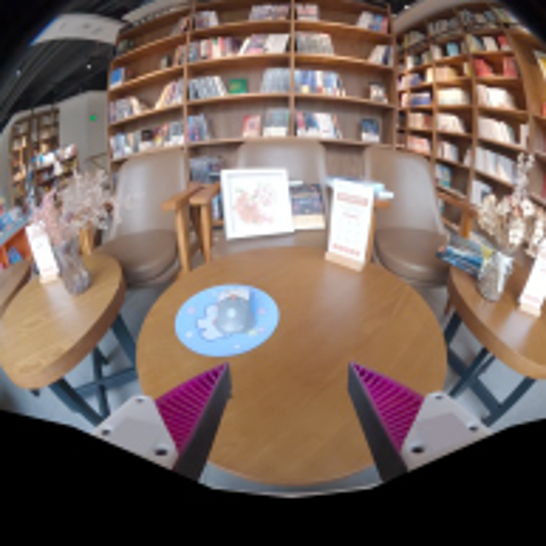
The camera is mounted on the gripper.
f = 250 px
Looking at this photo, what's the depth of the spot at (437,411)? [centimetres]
The spot at (437,411) sits about 7.8 cm away.

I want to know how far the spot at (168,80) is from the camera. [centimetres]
The camera is 157.5 cm from the spot at (168,80).

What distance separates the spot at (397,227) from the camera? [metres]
1.124 m from the camera.

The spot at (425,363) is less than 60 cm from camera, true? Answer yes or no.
yes

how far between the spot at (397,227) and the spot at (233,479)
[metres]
Best guess: 1.298 m.

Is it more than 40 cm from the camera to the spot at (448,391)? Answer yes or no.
yes

